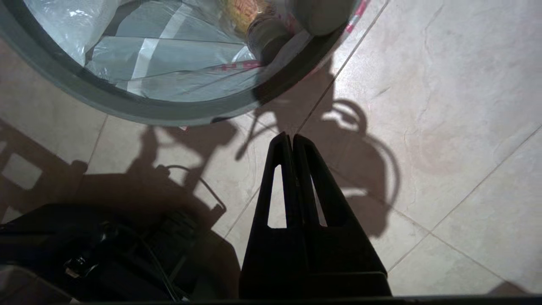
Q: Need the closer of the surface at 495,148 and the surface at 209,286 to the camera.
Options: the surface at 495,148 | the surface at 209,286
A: the surface at 495,148
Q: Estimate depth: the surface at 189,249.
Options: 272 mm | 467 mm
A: 467 mm
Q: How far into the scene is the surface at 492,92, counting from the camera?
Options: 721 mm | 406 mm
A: 406 mm
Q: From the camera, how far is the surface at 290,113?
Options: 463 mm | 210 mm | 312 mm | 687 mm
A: 463 mm
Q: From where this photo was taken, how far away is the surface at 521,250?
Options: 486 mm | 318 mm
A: 486 mm
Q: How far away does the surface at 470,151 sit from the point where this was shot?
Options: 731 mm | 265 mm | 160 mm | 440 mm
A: 440 mm
